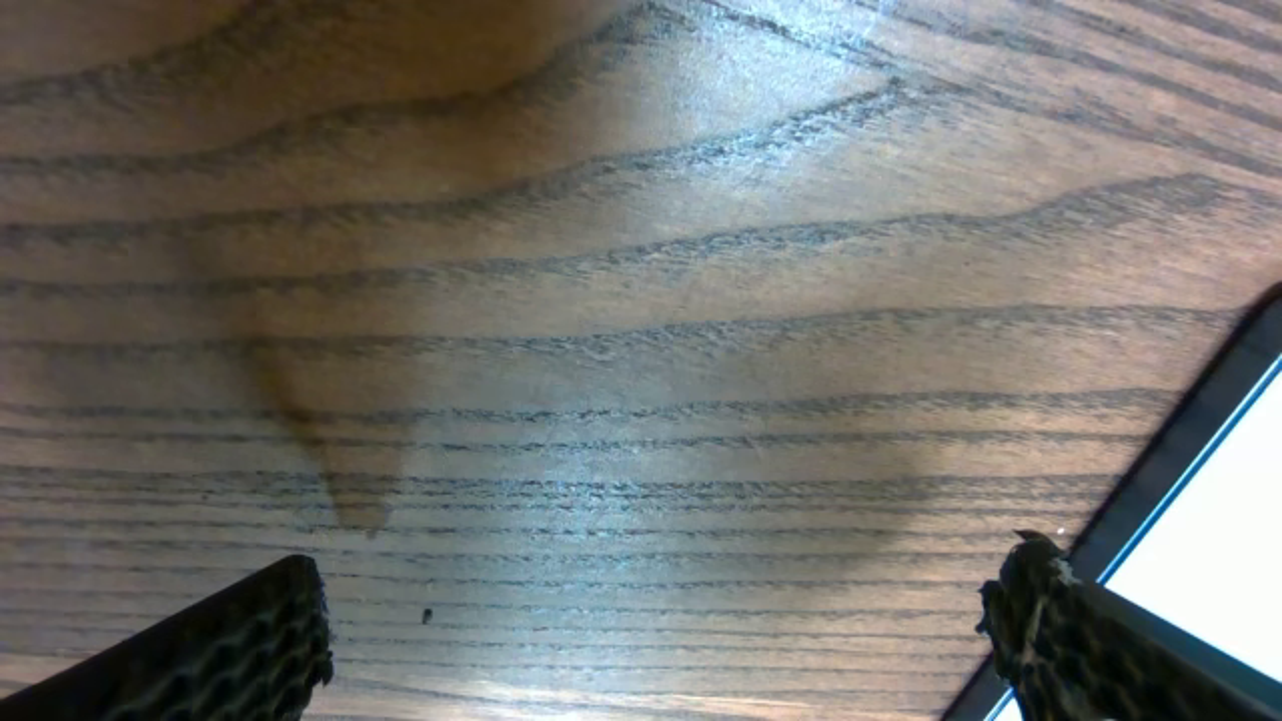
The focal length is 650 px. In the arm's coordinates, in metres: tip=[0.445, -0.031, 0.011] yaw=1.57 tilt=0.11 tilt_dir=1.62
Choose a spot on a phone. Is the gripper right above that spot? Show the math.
Phone: at (1176, 541)
Spot straight below the gripper: (625, 513)
Gap right in the picture ~ 0.106 m
Gap up in the picture ~ -0.012 m
Picture right, in the arm's axes = (cos(yaw), sin(yaw)) = (cos(1.57), sin(1.57)) = (0.001, 1.000)
Picture up, in the arm's axes = (-sin(yaw), cos(yaw)) = (-1.000, 0.001)
Move = gap right * picture right + gap up * picture up = 0.106 * (0.001, 1.000) + (-0.012) * (-1.000, 0.001) = (0.012, 0.106) m
New position = tip + move = (0.445, -0.031) + (0.012, 0.106) = (0.457, 0.075) m
Distance to move = sqrt(0.012**2 + 0.106**2) = 0.107 m
Lined up (within 0.02 m)? 0.107 >= 0.02, so no
